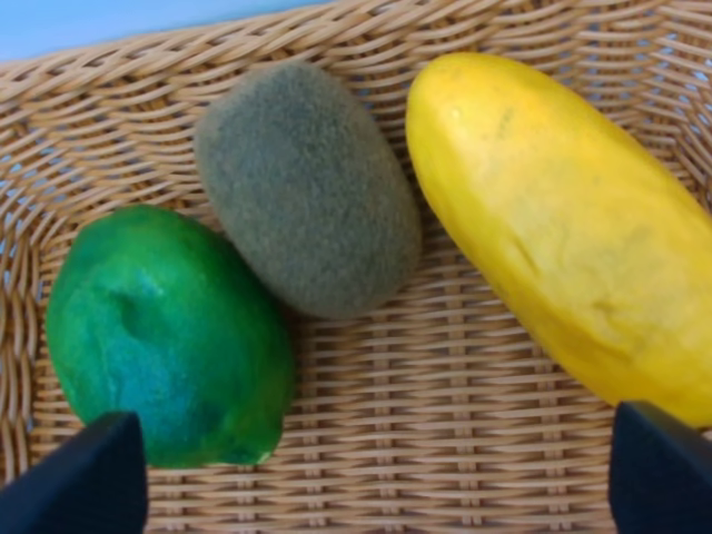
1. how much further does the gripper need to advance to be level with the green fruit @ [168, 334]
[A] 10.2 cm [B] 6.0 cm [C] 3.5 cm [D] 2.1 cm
B
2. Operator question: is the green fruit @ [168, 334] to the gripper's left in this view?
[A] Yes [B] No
A
